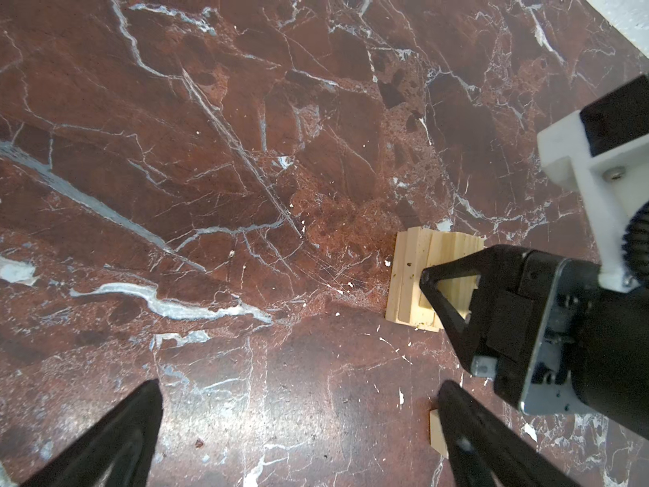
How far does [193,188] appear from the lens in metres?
0.19

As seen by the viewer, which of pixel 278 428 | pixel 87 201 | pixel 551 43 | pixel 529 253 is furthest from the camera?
pixel 551 43

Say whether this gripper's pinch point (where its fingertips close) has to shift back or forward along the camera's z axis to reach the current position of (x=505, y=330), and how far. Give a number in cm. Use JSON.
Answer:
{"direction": "forward", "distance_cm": 4.0}

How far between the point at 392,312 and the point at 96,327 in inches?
8.59

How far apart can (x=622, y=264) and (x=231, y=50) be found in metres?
0.26

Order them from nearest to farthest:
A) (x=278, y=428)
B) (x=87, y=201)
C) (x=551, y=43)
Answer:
(x=87, y=201) → (x=278, y=428) → (x=551, y=43)

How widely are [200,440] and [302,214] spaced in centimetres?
16.7

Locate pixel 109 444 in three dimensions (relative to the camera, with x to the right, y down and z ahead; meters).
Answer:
(-0.055, 0.048, 0.066)

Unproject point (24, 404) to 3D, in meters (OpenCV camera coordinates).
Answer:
(-0.171, 0.086, 0.142)

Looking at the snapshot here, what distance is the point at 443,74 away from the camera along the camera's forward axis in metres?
0.30

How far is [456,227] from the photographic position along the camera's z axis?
0.29 m

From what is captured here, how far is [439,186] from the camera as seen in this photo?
28.7 cm

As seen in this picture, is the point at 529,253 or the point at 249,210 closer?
the point at 529,253

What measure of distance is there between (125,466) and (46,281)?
0.14 m

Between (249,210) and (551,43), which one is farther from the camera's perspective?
(551,43)

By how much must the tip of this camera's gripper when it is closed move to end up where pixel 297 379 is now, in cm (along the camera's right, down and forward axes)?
(-1.3, 4.8, 11.9)

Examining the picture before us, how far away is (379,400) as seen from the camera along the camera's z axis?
0.801ft

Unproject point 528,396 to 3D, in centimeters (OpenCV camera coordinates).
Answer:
(8.6, 6.1, 12.4)

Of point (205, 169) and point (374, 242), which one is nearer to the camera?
point (205, 169)

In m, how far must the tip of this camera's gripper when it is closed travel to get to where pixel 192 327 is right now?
0.12

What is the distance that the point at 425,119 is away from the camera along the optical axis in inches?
11.18

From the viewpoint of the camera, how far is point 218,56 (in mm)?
198

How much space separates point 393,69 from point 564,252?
30.9 cm

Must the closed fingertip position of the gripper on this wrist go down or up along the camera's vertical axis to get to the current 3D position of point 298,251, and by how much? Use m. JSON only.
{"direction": "up", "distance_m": 0.045}

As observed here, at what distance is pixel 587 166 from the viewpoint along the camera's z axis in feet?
0.47

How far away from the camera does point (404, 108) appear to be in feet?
0.90

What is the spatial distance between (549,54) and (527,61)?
0.164ft
